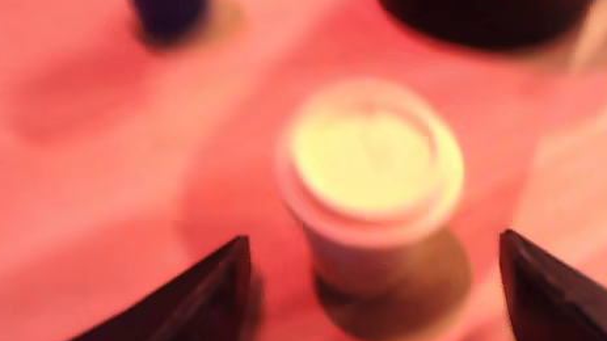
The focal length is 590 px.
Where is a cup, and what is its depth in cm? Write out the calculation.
Position in the image: (369, 164)
Opposite edges: (296, 114), (424, 242)
Size in the image = sqrt((424 - 296)^2 + (242 - 114)^2) = 181 px
Physical size ≈ 3.6 cm
Depth = focal length * physical size / size in the image = 590 * 3.6 / 181 = 11.7 cm
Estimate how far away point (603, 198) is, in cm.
16.0
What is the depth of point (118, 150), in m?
0.167
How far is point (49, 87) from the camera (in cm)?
18.2
